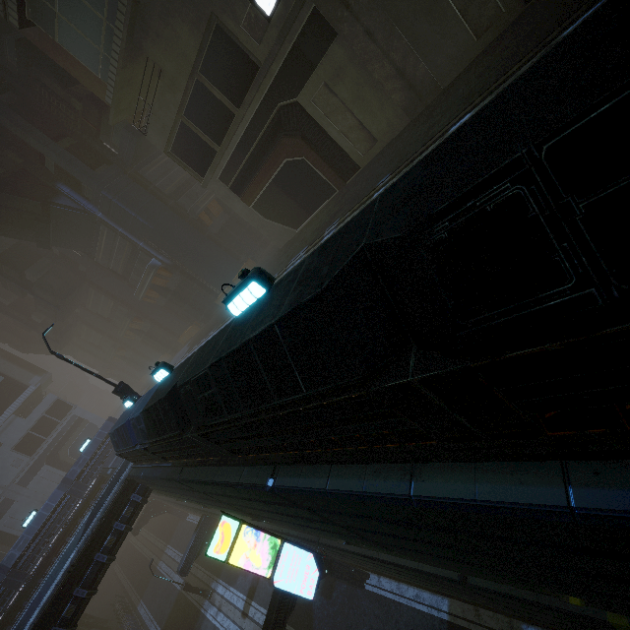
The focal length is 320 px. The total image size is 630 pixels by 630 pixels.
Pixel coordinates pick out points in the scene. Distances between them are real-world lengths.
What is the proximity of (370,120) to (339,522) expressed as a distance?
50.7 feet

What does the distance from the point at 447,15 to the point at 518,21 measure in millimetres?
2372

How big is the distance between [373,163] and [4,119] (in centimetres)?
2491

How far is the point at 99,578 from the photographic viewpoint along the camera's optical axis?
603 inches

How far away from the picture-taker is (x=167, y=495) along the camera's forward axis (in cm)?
1944

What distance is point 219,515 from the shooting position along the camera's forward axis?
1939 cm

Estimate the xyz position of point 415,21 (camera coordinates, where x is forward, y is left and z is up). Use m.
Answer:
(11.52, -3.69, 10.75)

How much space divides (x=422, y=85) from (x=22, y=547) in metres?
38.9

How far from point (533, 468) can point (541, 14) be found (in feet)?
40.8

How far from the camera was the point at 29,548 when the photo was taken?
2369cm

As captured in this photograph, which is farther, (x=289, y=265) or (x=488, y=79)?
(x=289, y=265)

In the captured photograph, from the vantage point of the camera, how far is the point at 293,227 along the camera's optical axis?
66.6ft

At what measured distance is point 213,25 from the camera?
1357cm

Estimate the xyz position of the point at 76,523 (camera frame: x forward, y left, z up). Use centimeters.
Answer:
(2638, 1999, -1743)

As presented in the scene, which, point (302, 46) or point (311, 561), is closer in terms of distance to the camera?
point (311, 561)

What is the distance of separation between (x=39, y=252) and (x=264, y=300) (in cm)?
3835

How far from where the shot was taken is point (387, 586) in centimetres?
1503

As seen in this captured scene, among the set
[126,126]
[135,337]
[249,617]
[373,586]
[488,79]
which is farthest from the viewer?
[135,337]

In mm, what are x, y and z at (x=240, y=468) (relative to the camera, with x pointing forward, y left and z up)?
(7074, 1669, -3438)

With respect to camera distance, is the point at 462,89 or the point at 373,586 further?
the point at 373,586

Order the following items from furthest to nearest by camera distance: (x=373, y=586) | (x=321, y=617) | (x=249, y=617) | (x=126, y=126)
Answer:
(x=126, y=126) → (x=249, y=617) → (x=321, y=617) → (x=373, y=586)

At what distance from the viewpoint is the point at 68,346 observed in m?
51.2

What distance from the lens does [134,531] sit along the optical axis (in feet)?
112
